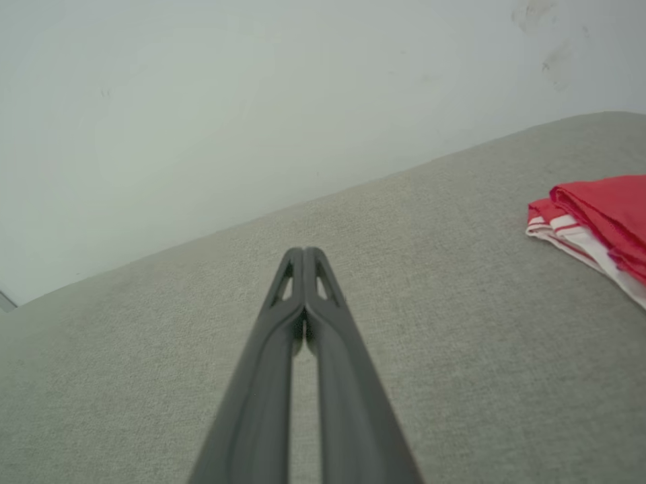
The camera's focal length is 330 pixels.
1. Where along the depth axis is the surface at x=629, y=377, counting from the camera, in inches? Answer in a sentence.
In this image, the depth of the surface at x=629, y=377 is roughly 6.6 in.
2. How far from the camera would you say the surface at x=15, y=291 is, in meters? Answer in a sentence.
The estimated depth of the surface at x=15, y=291 from the camera is 0.875 m.
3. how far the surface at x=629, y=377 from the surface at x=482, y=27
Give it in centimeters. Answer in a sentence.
A straight line from the surface at x=629, y=377 to the surface at x=482, y=27 would be 55.1 cm long.
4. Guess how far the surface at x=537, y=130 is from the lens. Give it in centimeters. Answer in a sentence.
The camera is separated from the surface at x=537, y=130 by 42.5 cm.
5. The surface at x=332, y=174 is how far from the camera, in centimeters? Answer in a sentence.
The surface at x=332, y=174 appears at a camera distance of 65.9 cm.
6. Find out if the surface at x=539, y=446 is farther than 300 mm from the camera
no
